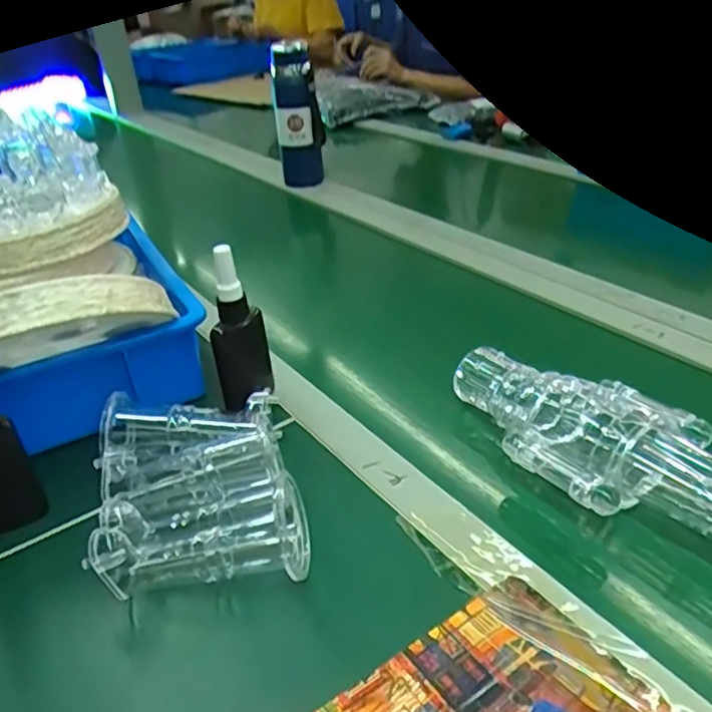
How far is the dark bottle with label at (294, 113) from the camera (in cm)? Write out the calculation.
Edge pixels: (289, 40), (307, 187)
Real size: about 25.8 cm
Size in pixels = sqrt((307 - 289)^2 + (187 - 40)^2) = 148 px
Focal length: about 660 px
Depth = focal length * real size / size in pixels = 660 * 25.8 / 148 = 115.1 cm
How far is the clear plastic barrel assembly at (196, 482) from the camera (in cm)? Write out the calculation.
Edge pixels: (88, 537), (310, 535)
Real size: about 16.1 cm
Size in pixels = sqrt((310 - 88)^2 + (537 - 535)^2) = 222 px
Depth = focal length * real size / size in pixels = 660 * 16.1 / 222 = 47.9 cm
